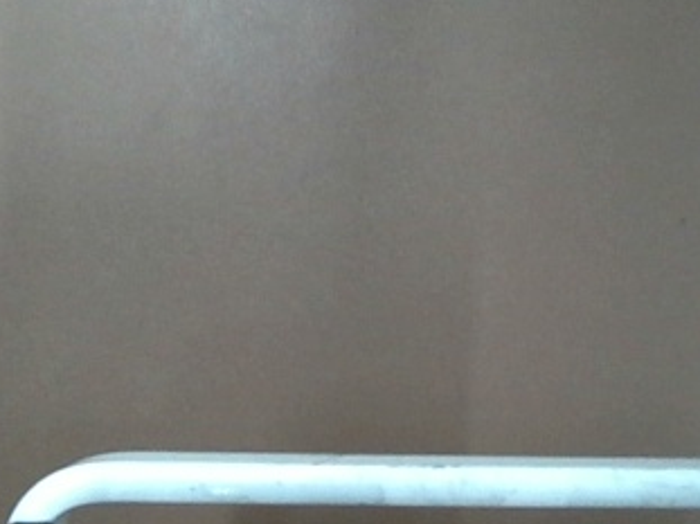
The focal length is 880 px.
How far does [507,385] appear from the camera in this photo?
12.02 inches

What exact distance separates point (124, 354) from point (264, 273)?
56mm

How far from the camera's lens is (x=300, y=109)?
0.30 metres

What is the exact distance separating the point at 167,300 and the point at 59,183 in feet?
0.18

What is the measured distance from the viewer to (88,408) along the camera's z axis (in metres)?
0.31

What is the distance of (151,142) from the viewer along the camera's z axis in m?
0.30

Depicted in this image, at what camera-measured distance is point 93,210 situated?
1.003ft

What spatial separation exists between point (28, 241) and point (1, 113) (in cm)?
4.6

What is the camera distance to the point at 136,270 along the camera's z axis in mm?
306

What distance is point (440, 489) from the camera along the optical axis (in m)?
0.17

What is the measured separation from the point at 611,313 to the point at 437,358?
0.206 ft

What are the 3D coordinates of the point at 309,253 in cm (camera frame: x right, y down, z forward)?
(-1.4, -0.3, 30.5)

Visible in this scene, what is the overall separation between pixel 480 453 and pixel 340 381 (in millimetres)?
55

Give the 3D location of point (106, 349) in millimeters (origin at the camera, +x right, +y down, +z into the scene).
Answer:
(-85, 31, 306)

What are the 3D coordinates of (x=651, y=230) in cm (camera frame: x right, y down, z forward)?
(10.6, -1.1, 30.4)

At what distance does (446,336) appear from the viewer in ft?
1.00

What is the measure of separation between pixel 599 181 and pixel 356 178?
8.5 cm

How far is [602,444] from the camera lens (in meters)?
0.30
